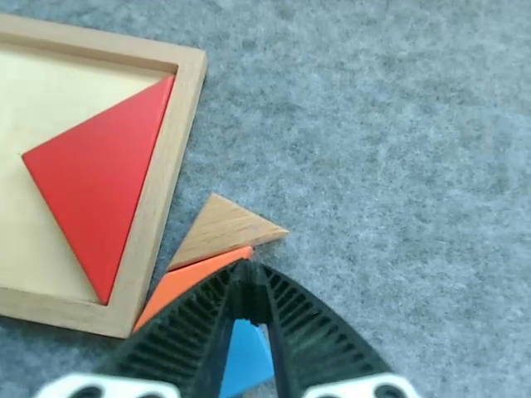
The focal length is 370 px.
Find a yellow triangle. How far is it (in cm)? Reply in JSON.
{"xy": [224, 227], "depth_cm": 14.2}
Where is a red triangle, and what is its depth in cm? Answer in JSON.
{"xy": [87, 172], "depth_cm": 14.6}
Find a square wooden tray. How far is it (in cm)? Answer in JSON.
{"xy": [63, 74], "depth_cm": 16.4}
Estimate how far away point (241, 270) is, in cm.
11.8
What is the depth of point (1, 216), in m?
0.15
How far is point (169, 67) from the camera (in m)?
0.16
